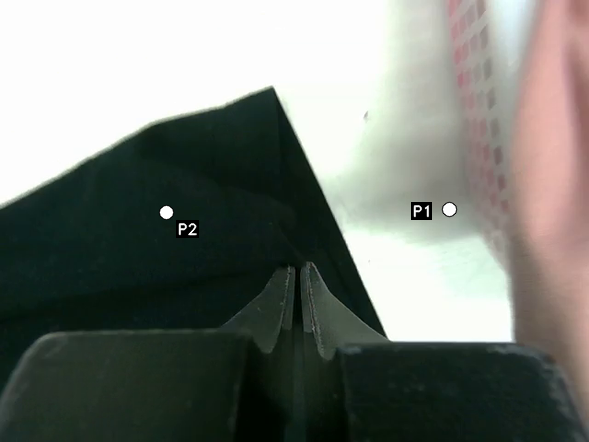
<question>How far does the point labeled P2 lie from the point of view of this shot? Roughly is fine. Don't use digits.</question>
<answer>twenty centimetres</answer>
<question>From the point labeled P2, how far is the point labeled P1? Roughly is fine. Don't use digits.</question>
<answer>sixteen centimetres</answer>
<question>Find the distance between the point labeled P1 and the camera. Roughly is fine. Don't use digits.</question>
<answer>twenty-one centimetres</answer>
